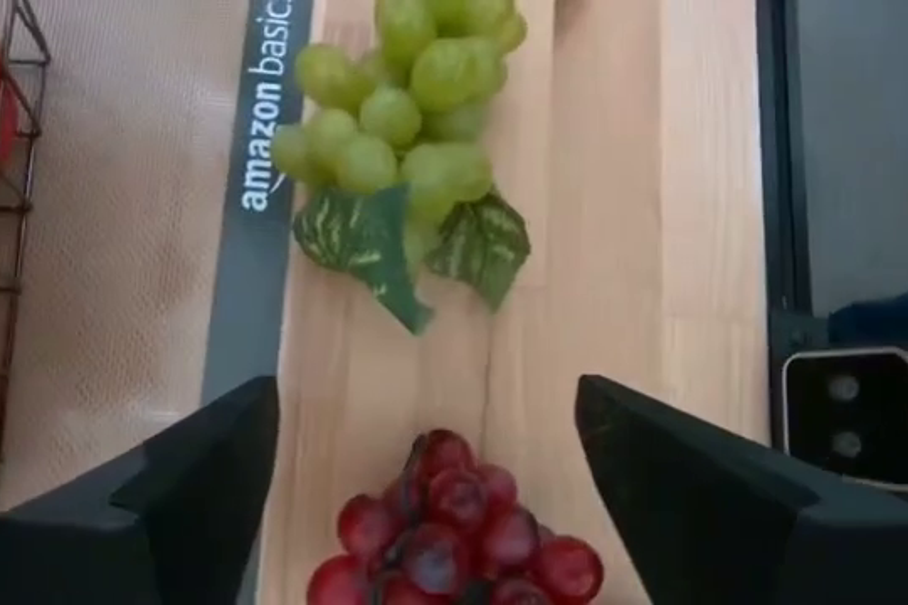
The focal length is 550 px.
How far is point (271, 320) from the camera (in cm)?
19.3
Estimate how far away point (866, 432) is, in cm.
17.0
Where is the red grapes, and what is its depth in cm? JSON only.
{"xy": [448, 536], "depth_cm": 15.3}
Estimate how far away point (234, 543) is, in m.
0.084
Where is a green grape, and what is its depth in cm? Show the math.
Pixel: (406, 101)
Edges: (364, 100), (419, 130)
Apparent size = sqrt((419 - 364)^2 + (130 - 100)^2) = 63 px
Real size: about 1.8 cm
Distance = focal length * real size / apparent size = 550 * 1.8 / 63 = 15.7 cm
